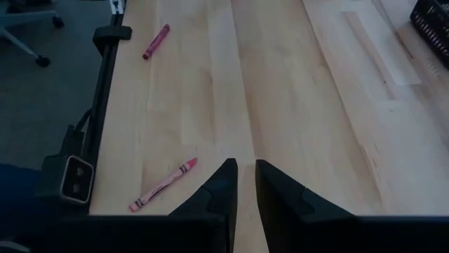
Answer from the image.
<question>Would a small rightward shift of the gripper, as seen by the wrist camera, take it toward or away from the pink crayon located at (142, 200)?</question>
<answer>away from</answer>
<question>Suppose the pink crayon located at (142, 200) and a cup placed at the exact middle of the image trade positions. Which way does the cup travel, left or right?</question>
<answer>left</answer>
